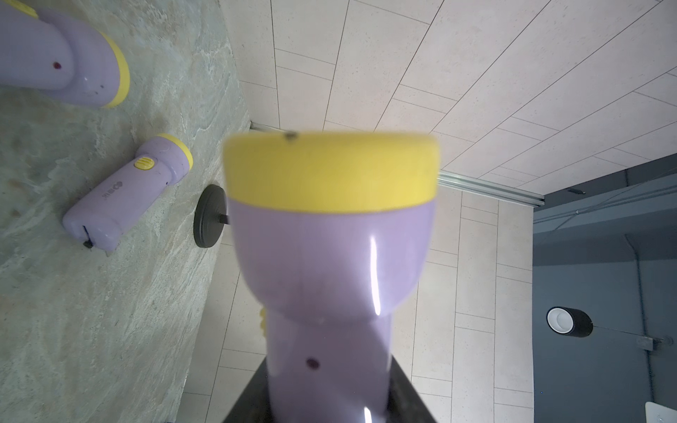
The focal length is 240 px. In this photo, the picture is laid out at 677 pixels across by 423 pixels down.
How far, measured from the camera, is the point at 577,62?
1.234ft

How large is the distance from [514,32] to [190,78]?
0.468m

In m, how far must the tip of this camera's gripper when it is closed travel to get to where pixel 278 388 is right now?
0.031

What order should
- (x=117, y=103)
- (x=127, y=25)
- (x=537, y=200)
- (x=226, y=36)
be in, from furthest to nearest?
(x=537, y=200)
(x=226, y=36)
(x=127, y=25)
(x=117, y=103)

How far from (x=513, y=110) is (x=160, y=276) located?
0.687 m

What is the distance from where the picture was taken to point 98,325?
23.0cm

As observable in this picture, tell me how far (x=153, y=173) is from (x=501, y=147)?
711 mm

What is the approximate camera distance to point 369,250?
5.6cm

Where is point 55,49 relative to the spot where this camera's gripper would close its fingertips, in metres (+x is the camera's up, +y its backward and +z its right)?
(0.134, -0.026, -0.140)

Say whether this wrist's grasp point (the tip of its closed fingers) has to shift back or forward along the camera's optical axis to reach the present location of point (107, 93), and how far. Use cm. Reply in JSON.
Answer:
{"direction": "forward", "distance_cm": 5.5}

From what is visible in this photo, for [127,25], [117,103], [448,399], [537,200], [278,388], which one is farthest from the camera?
[537,200]

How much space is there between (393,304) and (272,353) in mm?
37

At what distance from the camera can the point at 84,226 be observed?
6.95 inches

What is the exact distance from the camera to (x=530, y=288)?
2.461 feet

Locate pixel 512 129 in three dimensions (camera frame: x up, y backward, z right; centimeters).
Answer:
(19.3, -52.8, 40.9)

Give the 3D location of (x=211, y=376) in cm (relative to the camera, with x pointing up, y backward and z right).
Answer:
(-34.0, -55.8, -27.8)

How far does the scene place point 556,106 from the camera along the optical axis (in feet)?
1.494

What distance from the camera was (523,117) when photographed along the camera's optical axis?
0.493m

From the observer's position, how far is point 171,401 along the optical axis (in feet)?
1.442

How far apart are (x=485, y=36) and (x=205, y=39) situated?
1.356 feet

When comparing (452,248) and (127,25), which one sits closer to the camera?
(127,25)

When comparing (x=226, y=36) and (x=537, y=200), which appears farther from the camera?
(x=537, y=200)

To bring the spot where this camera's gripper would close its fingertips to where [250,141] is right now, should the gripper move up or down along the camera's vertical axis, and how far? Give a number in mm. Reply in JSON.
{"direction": "up", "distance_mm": 69}

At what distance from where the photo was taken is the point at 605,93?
1.358 ft

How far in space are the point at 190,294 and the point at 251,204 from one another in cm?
45.9

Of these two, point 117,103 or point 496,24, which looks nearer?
point 117,103

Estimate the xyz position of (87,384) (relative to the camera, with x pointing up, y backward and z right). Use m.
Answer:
(-0.148, -0.230, -0.236)
